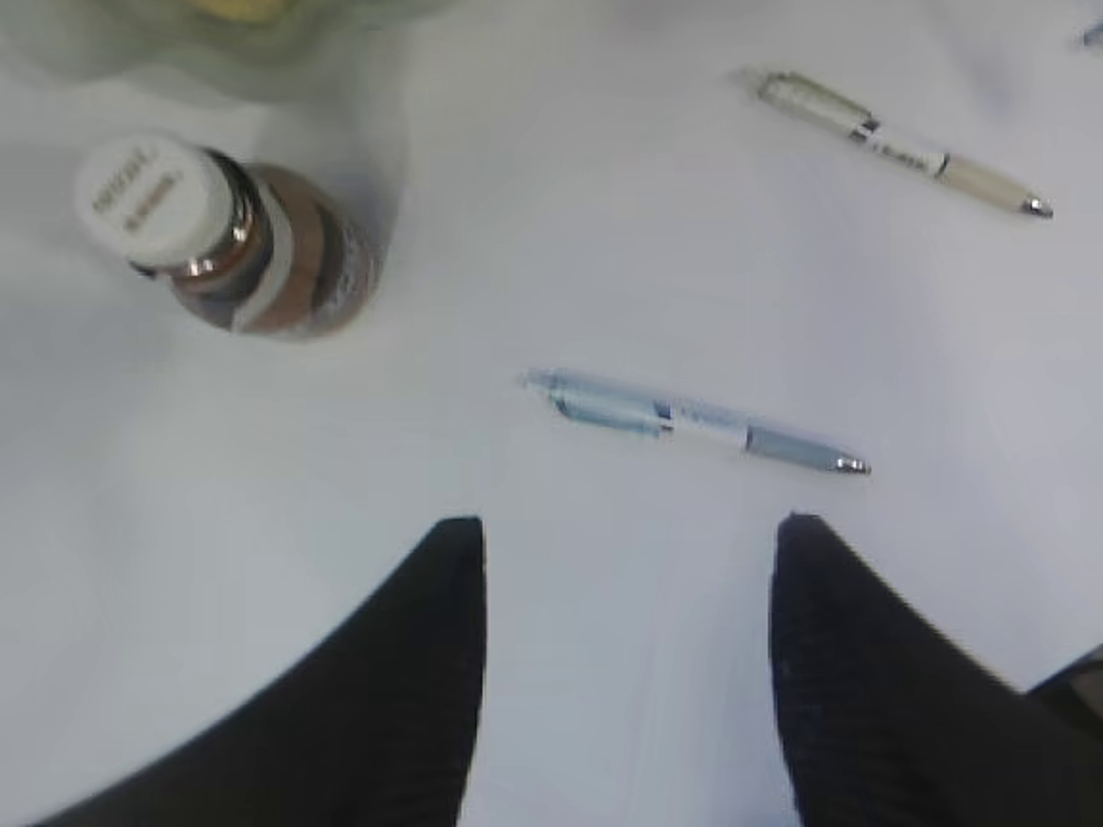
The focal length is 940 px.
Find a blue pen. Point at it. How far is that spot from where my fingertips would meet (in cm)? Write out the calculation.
Where the fingertips would meet: pixel (631, 585), depth ≈ 12.0 cm
Blue pen: pixel (699, 427), depth ≈ 39.0 cm
Forward = object depth - fingertip depth = 39.0 - 12.0 = 27.0 cm
Right of the fingertips ≈ 3.3 cm
Down from the fingertips ≈ 0.6 cm
Distance = √(forward² + right² + down²) = √(27.0² + 3.3² + 0.6²) = 27.2 cm
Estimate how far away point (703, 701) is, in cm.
38.9
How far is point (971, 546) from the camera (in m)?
0.407
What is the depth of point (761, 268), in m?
0.402
